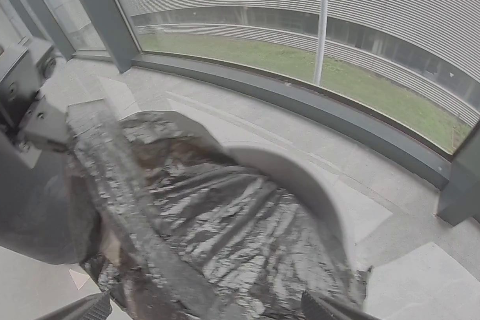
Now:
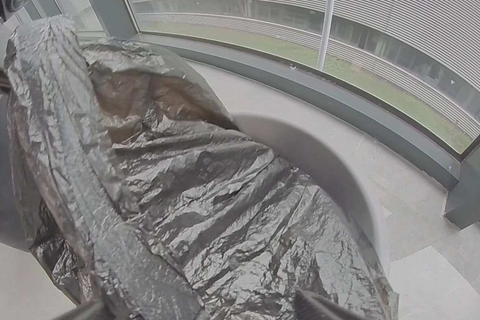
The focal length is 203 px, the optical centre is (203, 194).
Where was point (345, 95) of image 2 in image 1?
[338, 107]
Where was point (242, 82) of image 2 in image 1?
[241, 99]
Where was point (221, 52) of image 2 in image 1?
[220, 70]
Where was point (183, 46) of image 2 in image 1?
[184, 66]
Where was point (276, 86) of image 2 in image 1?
[273, 102]
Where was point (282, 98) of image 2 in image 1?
[279, 113]
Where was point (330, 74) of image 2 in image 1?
[323, 88]
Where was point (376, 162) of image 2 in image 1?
[368, 169]
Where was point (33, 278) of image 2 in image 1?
[57, 288]
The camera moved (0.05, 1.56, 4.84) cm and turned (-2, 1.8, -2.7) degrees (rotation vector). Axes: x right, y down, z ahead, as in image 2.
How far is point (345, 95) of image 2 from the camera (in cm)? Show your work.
Match in image 1: (338, 107)
Lens distortion: too large to triangulate
Estimated depth ≈ 41.1 cm
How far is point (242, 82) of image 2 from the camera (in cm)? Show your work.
Match in image 1: (241, 99)
Lens distortion: too large to triangulate
Estimated depth ≈ 56.7 cm
